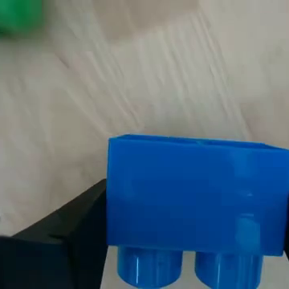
Input: Identify the one closer to the camera: the surface at (44, 125) or the blue building block at (199, 200).
Output: the blue building block at (199, 200)
Input: Identify the one closer to the camera: the surface at (98, 127) or the surface at (222, 195).
Output: the surface at (222, 195)
Input: Identify the one closer to the camera: the surface at (201, 249) or the surface at (63, 127).
Output: the surface at (201, 249)
Input: Identify the one closer to the camera: the surface at (242, 52) or the surface at (129, 194).
Output: the surface at (129, 194)
Input: Find the distance between the surface at (242, 52) and the blue building block at (199, 200).
Output: 8.1 centimetres
Input: Not the pixel distance, the real one: how far is the surface at (201, 249) from the surface at (129, 194)?
Output: 3.0 centimetres
